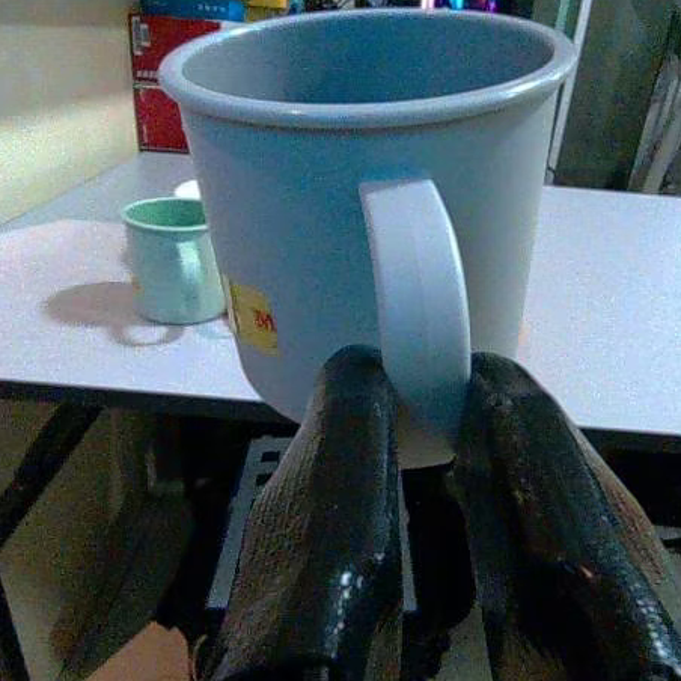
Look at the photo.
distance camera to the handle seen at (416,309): 8.3 cm
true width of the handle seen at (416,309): 1.3 cm
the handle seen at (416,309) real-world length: 3.8 cm
